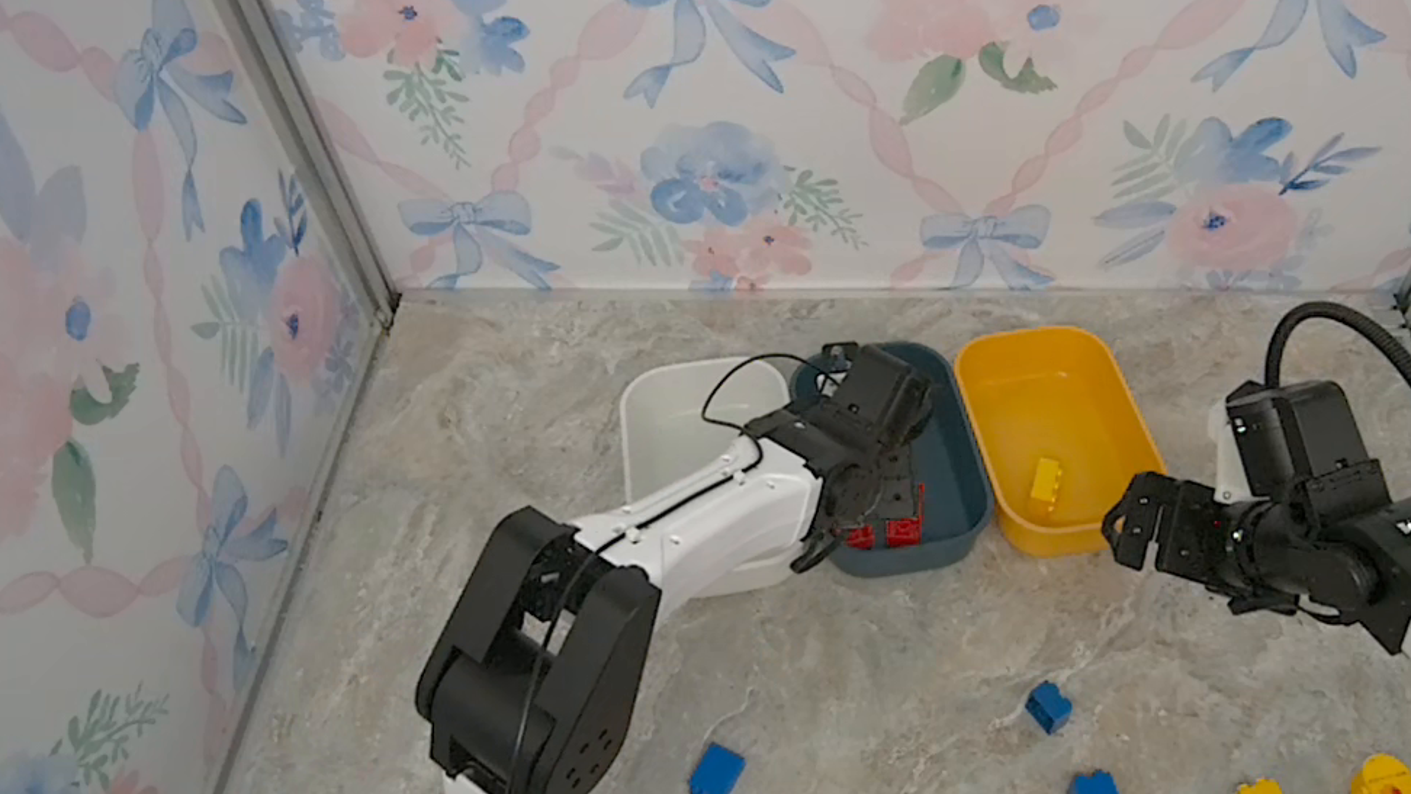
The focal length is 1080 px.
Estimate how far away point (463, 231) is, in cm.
120.1
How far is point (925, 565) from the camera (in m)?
1.010
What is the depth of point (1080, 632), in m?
0.972
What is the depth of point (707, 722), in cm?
91.8
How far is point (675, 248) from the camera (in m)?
1.224
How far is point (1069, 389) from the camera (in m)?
1.131
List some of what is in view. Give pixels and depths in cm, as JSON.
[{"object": "small blue lego brick", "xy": [1045, 701], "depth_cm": 89.8}, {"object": "yellow lego duck piece", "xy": [1381, 786], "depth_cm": 85.3}]
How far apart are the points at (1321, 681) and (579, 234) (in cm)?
87.0
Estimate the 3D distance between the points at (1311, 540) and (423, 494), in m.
0.813
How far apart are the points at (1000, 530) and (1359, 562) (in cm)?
48.0
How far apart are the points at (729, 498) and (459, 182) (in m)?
0.682
